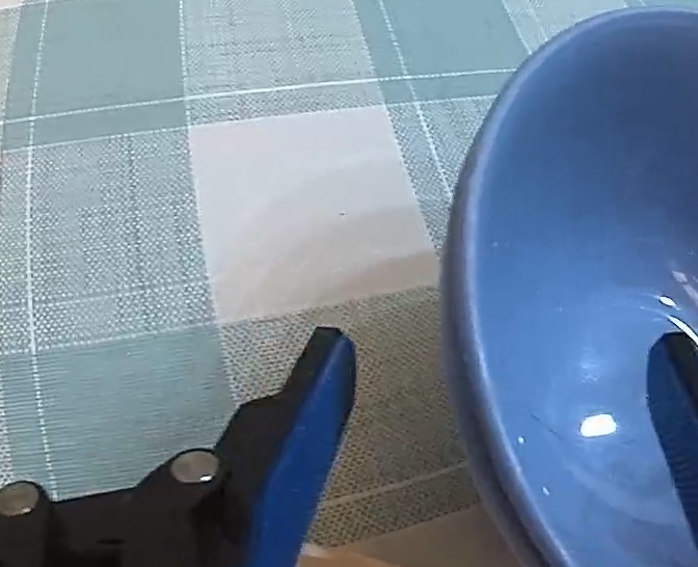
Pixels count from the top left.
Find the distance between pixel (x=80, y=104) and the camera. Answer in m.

0.263 m

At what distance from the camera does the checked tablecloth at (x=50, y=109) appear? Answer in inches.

10.2 in

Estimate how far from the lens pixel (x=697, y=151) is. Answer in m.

0.198 m

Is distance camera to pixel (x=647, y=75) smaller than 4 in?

No

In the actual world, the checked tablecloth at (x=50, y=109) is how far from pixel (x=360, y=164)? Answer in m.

0.145 m

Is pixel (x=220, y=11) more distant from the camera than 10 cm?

Yes

